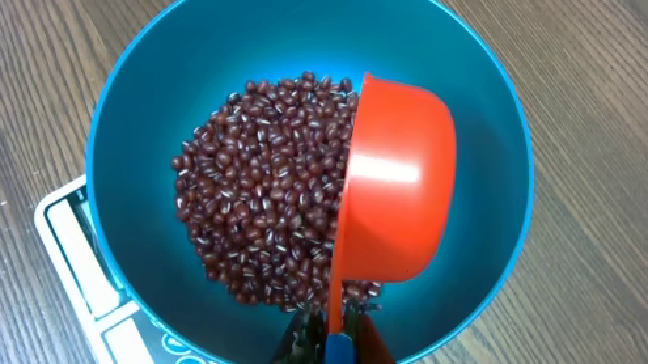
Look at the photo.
### distance the beans at (257, 207) and the bowl at (113, 115)
Roughly is fine.
approx. 7 cm

### distance the point at (67, 139) and the point at (151, 64)
Roughly is fine.
approx. 12 cm

### distance the point at (304, 18) and the point at (13, 313)
Roughly is fine.
approx. 22 cm

### distance the point at (378, 307) and the point at (574, 245)
Roughly is fine.
approx. 15 cm

### Can you tell how far the bowl at (113, 115) is from the camera? Roughly is fine.
approx. 16 cm

### Which is further into the scene, the point at (378, 307) or the point at (574, 245)?
the point at (574, 245)

